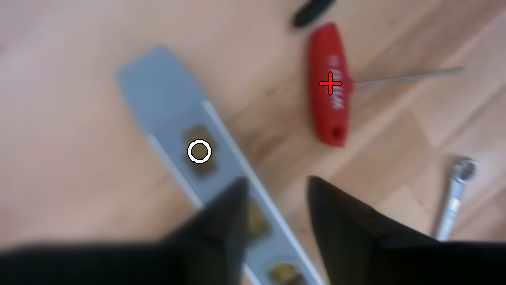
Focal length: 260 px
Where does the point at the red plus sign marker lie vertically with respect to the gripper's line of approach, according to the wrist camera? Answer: Just 3.8 centimetres up.
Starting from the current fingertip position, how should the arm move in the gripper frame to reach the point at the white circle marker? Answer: Should be 4.2 centimetres to the left, 0.2 centimetres up and 4.0 centimetres forward.
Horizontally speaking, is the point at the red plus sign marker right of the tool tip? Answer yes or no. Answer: yes
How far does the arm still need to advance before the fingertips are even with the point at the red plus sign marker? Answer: Something like 6.4 centimetres.
